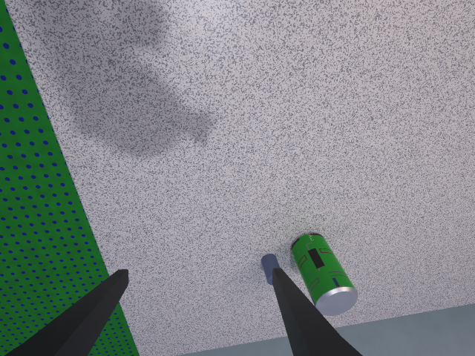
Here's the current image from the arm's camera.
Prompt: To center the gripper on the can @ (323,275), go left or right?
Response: right

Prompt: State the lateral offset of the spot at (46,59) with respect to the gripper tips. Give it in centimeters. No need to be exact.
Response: left by 18

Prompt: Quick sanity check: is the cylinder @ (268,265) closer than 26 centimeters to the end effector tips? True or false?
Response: False

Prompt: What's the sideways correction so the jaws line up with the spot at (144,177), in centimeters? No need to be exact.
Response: left by 10

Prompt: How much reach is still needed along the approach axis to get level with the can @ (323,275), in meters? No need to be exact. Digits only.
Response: 0.26

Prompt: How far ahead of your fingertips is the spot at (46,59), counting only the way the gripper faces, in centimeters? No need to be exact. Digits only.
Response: 20

